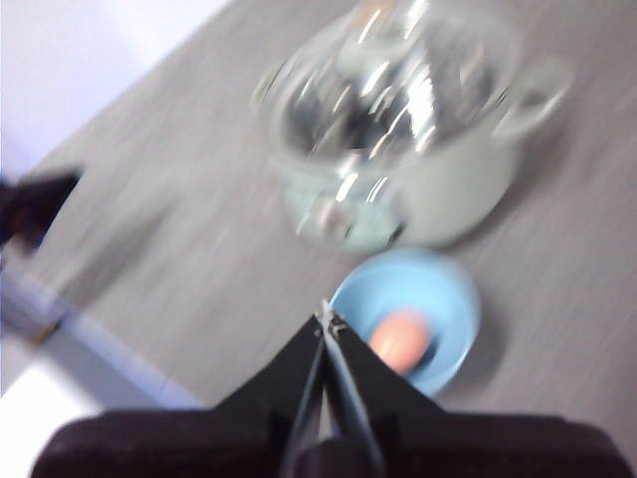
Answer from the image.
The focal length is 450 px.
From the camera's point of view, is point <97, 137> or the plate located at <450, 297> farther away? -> point <97, 137>
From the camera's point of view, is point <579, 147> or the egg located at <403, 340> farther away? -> point <579, 147>
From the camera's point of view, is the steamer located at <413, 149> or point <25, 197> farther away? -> point <25, 197>
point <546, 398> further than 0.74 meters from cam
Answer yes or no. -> no
